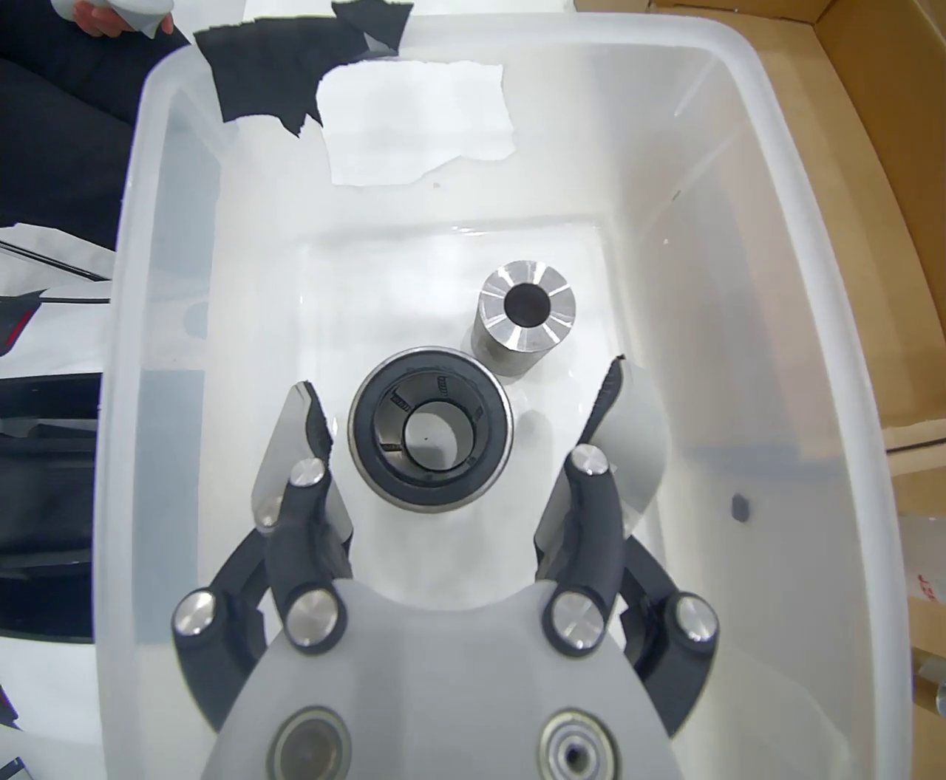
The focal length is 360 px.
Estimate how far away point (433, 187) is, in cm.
16.6
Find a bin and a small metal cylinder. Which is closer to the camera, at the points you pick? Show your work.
Bin: pixel (783, 154), depth ~ 9.6 cm
Small metal cylinder: pixel (528, 314), depth ~ 13.9 cm
Depths: 9.6 < 13.9
Answer: bin
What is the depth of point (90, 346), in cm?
40.6
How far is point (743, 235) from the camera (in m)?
0.109
